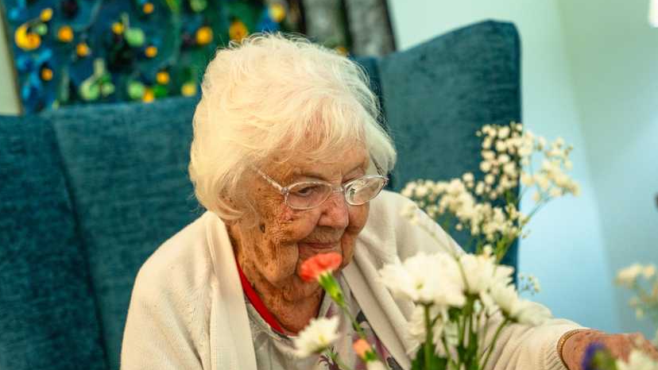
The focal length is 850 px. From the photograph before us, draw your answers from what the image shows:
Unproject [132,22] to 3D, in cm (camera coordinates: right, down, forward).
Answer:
(-54, -45, 233)

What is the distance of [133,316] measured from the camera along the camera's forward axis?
1358 mm

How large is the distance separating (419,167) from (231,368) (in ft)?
2.64

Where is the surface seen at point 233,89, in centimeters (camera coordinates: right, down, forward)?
(-15, -15, 132)

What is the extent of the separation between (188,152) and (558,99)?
153 centimetres

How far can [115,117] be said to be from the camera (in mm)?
1852

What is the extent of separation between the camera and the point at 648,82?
260 cm

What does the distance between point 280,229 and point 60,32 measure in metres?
1.25

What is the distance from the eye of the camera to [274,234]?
1.27 meters

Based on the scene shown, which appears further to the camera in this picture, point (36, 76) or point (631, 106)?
point (631, 106)

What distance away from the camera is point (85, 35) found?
226cm

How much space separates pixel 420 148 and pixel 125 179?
0.66 meters

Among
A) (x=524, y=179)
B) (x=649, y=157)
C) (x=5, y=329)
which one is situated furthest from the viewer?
(x=649, y=157)

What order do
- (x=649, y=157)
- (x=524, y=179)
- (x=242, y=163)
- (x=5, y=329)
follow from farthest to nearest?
(x=649, y=157)
(x=5, y=329)
(x=242, y=163)
(x=524, y=179)

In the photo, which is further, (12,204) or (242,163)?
(12,204)

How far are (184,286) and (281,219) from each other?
22cm

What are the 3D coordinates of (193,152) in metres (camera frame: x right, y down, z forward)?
(-0.22, -0.05, 1.38)

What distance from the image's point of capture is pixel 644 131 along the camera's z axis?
2.65 m

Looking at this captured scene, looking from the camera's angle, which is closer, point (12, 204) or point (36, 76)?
point (12, 204)

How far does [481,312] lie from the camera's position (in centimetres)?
76

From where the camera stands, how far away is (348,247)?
1.30m

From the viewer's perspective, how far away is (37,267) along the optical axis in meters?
1.69

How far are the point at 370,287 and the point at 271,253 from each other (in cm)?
25
